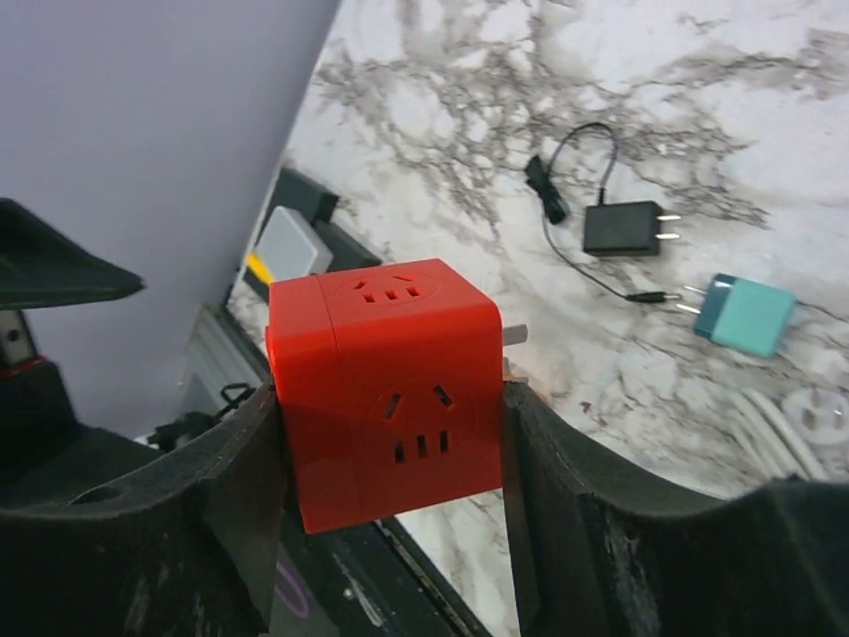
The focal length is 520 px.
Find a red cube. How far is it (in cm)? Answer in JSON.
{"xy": [386, 360], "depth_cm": 12.6}
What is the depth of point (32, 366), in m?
0.244
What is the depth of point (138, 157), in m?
0.633
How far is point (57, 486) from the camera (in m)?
0.228
